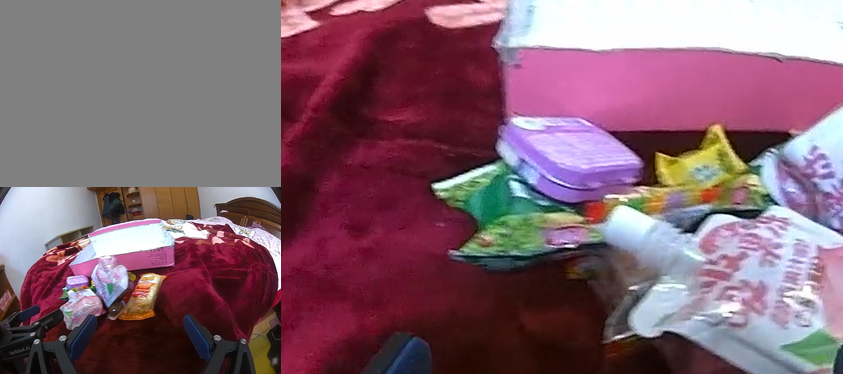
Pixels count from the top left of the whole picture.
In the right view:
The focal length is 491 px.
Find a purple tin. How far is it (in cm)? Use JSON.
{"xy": [571, 159], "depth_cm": 18.6}
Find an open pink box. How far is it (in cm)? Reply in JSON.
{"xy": [698, 68], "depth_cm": 22.2}
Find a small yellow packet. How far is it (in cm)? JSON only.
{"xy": [698, 164], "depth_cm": 22.8}
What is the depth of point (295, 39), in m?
0.28
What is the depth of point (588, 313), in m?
0.17
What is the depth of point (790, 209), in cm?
17.2
